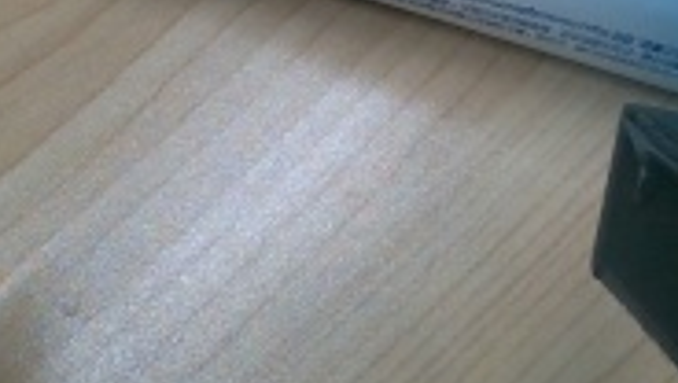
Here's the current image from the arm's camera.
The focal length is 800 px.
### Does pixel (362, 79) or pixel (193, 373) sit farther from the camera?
pixel (362, 79)

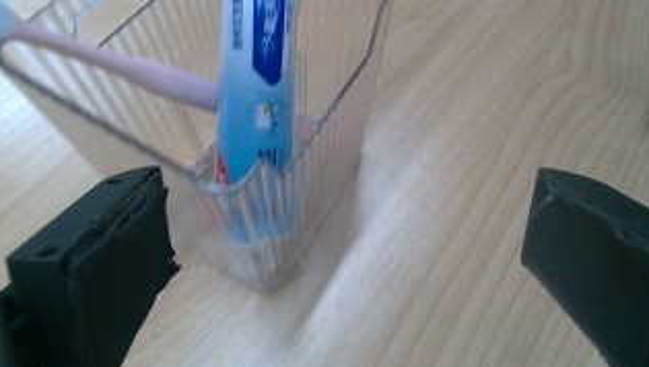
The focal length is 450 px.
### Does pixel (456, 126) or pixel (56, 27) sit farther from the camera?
pixel (456, 126)

